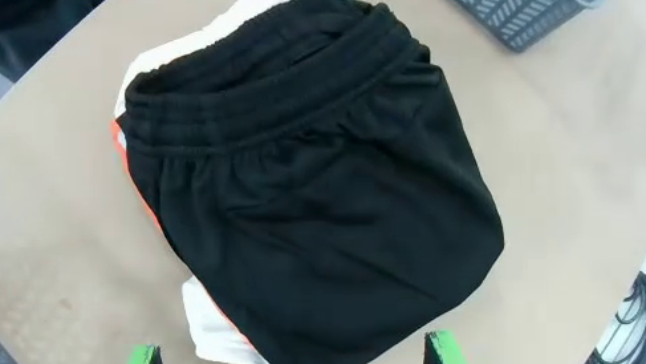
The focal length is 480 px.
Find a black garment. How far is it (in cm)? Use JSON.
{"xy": [301, 161], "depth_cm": 24.9}
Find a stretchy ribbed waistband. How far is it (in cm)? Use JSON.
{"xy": [301, 59], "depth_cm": 24.7}
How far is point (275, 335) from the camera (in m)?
0.292
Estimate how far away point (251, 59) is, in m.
0.243
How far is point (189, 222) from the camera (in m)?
0.261
